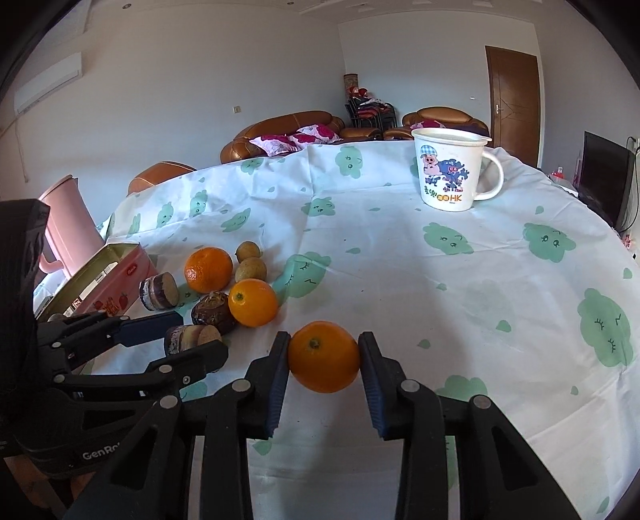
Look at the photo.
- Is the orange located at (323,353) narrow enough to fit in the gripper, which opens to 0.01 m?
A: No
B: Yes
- A: No
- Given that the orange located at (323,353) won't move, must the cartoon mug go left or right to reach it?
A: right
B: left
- B: left
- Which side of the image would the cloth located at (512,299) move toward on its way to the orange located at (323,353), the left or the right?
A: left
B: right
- A: left
